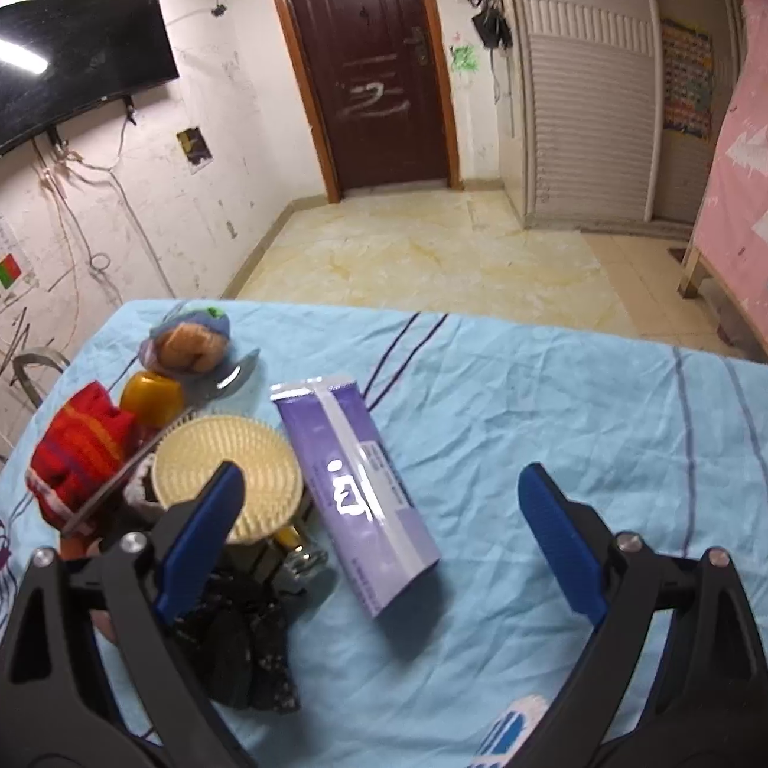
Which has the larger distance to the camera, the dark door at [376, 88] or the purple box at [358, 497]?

The dark door

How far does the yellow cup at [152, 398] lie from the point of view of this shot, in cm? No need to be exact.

Roughly 17 cm

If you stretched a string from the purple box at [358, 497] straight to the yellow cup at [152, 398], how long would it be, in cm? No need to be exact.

Roughly 13 cm

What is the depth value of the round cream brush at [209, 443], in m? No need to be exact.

Roughly 0.14 m

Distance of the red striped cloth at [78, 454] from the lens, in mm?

Roughly 122 mm

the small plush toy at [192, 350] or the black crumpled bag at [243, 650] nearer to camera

The black crumpled bag

